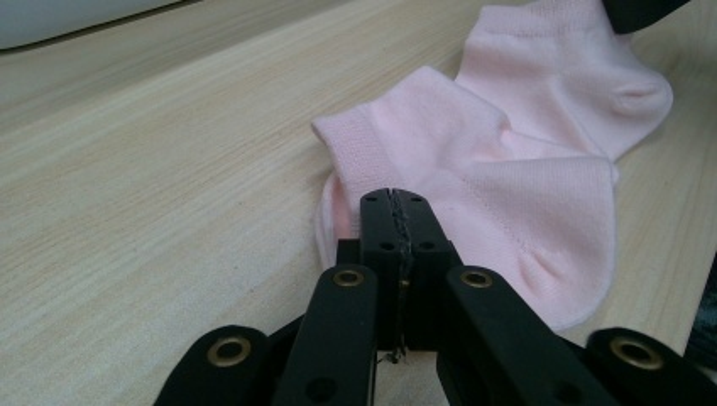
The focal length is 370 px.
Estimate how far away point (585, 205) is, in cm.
9.8
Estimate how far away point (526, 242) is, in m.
0.104
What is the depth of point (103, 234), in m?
0.114
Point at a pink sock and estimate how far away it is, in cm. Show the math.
Location: (548, 65)
Endpoints: (469, 39), (670, 99)
Size in the image = √((670 − 469)² + (99 − 39)²) = 210 px
Physical size ≈ 9.5 cm
Distance from the camera = focal length × physical size / size in the image = 370 × 9.5 / 210 = 16.7 cm
